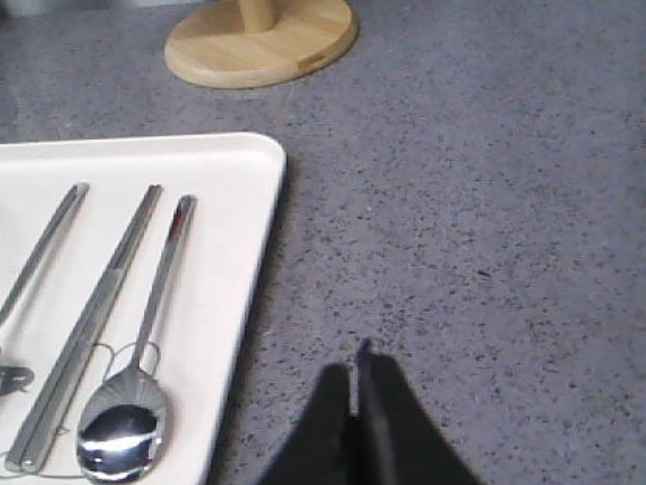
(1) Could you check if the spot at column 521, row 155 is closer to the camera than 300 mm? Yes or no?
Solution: no
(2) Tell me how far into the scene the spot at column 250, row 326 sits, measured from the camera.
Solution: 366 mm
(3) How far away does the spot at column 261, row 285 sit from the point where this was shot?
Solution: 386 mm
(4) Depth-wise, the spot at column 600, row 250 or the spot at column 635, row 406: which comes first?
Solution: the spot at column 635, row 406
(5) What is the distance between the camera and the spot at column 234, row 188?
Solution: 447 mm
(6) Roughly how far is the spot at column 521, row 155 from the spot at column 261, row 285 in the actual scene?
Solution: 170 mm
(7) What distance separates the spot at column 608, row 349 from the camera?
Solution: 325 mm
